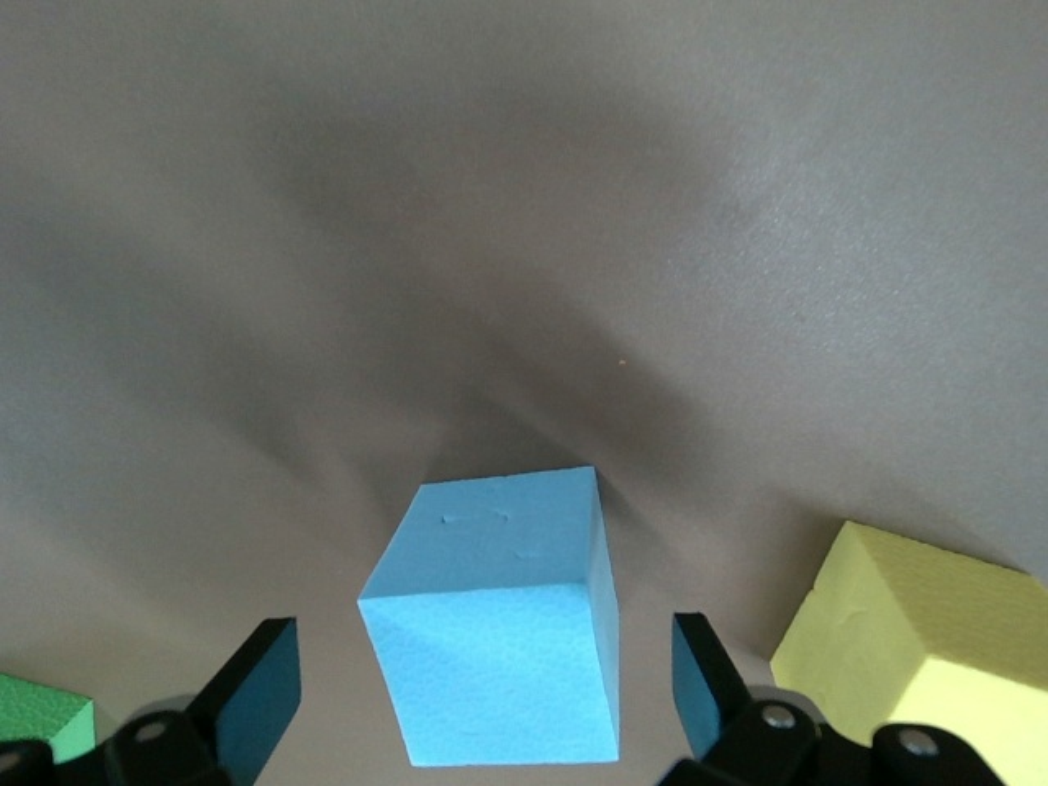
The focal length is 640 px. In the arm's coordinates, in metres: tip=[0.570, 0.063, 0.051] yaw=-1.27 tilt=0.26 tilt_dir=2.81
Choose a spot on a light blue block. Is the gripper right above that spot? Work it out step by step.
Light blue block: pixel (495, 616)
Where the gripper would land: (486, 626)
Error right in the image ≈ 0.003 m
Error up in the image ≈ 0.006 m
Image right, in the arm's axes = (cos(yaw), sin(yaw)) = (cos(-1.27), sin(-1.27)) = (0.296, -0.955)
Image up, in the arm's axes = (-sin(yaw), cos(yaw)) = (0.955, 0.296)
Move = error right · image right + error up · image up = 0.003 · (0.296, -0.955) + 0.006 · (0.955, 0.296) = (0.007, -0.001) m
New position = tip + move = (0.570, 0.063) + (0.007, -0.001) = (0.577, 0.062) m
Length of the move = √(0.007² + (-0.001)²) = 0.007 m
Lined up (within 0.02 m)? 0.007 < 0.02, so yes
